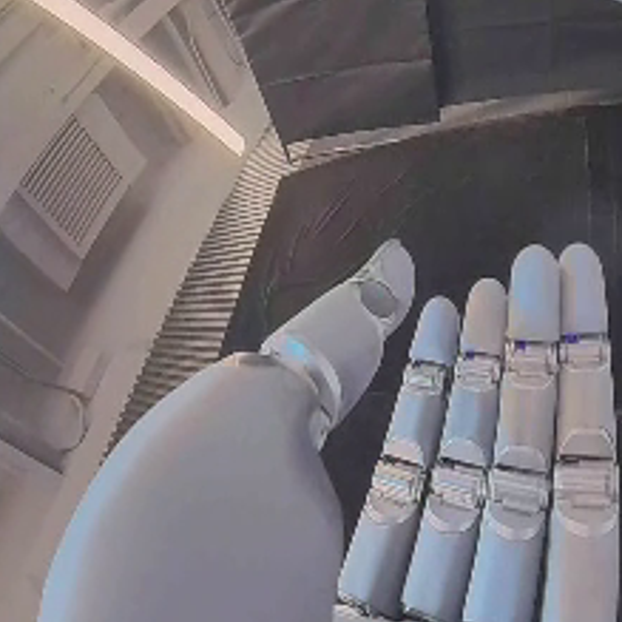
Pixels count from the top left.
- range to pixel column 464, row 75: 1.12 m
- range to pixel column 80, row 49: 1.59 m
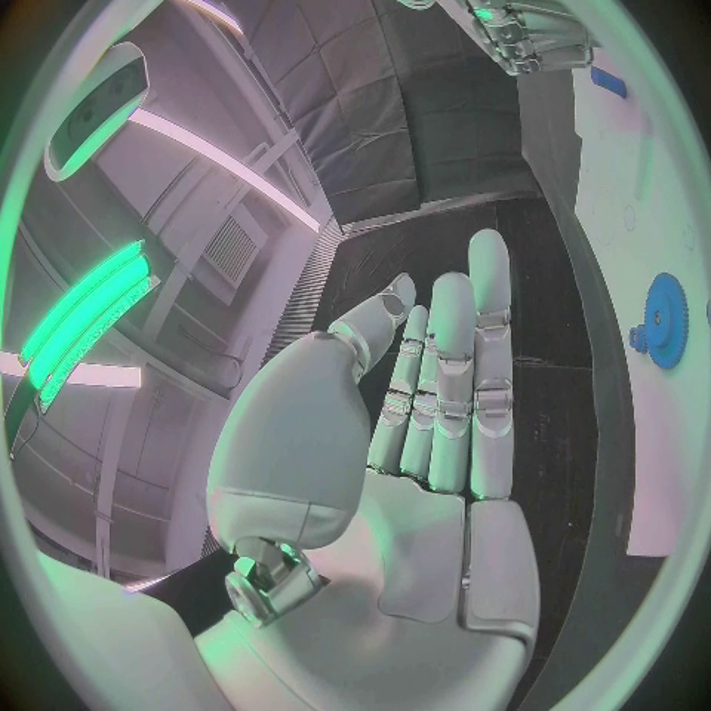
- range to pixel column 292, row 169: 2.04 m
- range to pixel column 292, row 320: 1.27 m
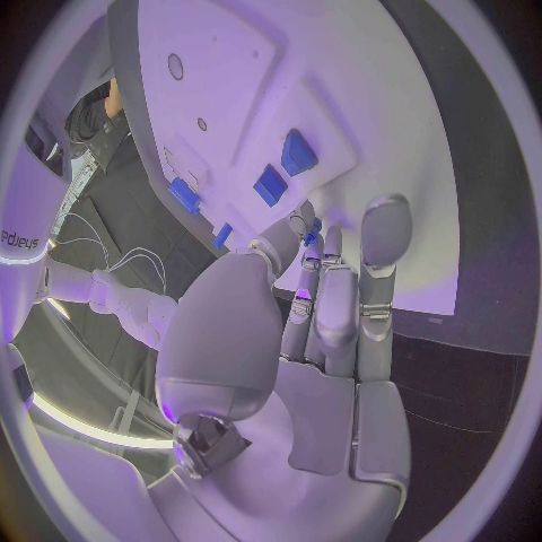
- range to pixel column 175, row 236: 1.06 m
- range to pixel column 255, row 138: 0.10 m
